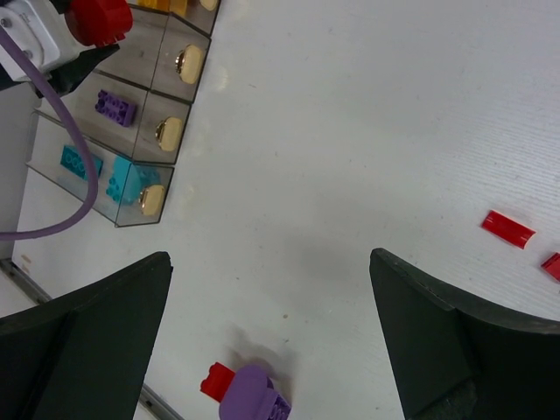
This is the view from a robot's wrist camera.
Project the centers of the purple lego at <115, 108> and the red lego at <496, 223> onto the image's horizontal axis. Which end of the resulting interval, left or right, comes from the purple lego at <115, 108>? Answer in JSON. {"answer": "left"}
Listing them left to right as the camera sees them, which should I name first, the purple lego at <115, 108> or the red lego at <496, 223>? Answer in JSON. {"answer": "the purple lego"}
